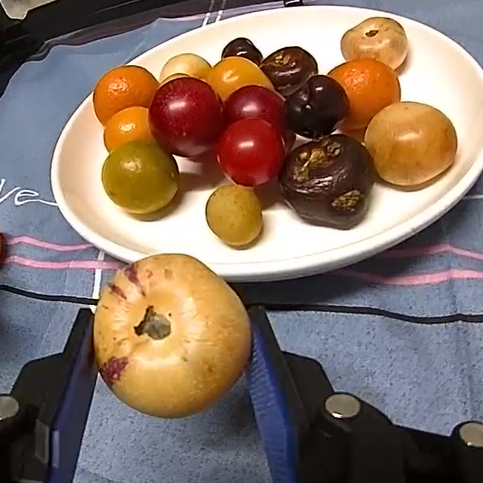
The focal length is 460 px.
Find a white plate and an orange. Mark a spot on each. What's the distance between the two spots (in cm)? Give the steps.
White plate: at (441, 76), depth ~ 23.2 cm
Orange: at (125, 87), depth ~ 28.0 cm
Difference across the image ~ 19.1 cm
Depth difference = 28.0 - 23.2 = 4.8 cm
Total distance = sqrt(difference across the image**2 + depth difference**2) = sqrt(19.1**2 + 4.8**2) = 19.7 cm
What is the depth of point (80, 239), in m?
0.259
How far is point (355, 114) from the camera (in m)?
0.219
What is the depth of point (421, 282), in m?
0.169
